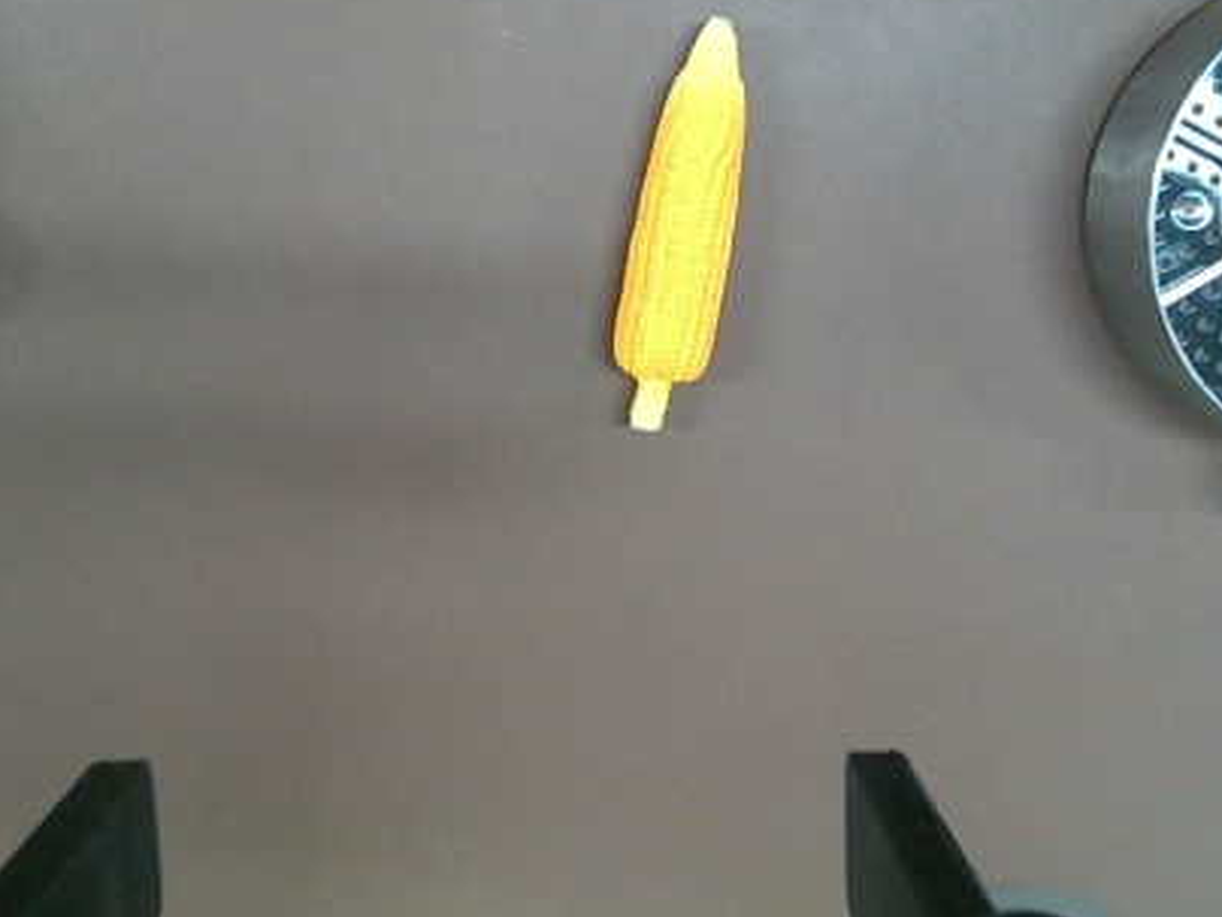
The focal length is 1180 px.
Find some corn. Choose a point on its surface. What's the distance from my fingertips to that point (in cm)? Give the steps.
Where the fingertips would meet: pixel (505, 773), depth ≈ 16.4 cm
Corn: pixel (666, 319), depth ≈ 57.4 cm
Forward = object depth - fingertip depth = 57.4 - 16.4 = 41.0 cm
Right of the fingertips ≈ 5.2 cm
Down from the fingertips ≈ -7.3 cm
Straight-line distance = √(forward² + right² + down²) = √(41.0² + 5.2² + (-7.3)²) = 42.0 cm
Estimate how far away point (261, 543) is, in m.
0.649
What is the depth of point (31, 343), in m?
0.634
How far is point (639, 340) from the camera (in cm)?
58.2
